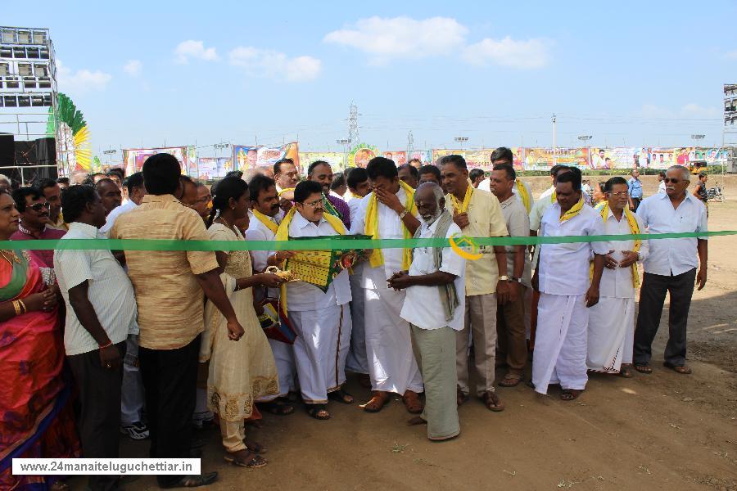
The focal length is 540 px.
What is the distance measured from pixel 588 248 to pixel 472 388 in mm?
1605

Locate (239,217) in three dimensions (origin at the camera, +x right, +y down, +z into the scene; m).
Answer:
(-0.90, -0.20, 3.76)

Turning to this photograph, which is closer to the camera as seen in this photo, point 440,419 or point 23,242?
point 23,242

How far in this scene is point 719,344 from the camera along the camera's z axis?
6176mm

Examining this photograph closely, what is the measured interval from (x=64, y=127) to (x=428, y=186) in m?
19.2

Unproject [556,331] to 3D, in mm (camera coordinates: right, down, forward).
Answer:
(1649, 751, 4715)

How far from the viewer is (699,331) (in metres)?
6.63

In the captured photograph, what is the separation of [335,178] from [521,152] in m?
47.1

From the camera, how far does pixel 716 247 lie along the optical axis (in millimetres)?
12250

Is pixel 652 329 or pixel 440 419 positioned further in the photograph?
pixel 652 329

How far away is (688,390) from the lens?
4895 mm

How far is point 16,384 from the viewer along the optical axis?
3080mm

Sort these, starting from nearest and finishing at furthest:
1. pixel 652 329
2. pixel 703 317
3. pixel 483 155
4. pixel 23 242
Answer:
pixel 23 242
pixel 652 329
pixel 703 317
pixel 483 155

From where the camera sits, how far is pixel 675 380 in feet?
16.9

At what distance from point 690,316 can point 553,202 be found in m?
3.49

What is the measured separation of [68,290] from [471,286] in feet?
9.51

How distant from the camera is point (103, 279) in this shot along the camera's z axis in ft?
10.1

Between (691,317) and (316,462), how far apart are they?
5.89m

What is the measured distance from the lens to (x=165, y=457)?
10.8ft

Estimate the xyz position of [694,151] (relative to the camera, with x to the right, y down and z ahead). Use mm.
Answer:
(30643, -8805, 50469)

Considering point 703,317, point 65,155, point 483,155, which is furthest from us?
point 483,155

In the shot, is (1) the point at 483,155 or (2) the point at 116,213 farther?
(1) the point at 483,155

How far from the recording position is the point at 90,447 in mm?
3129
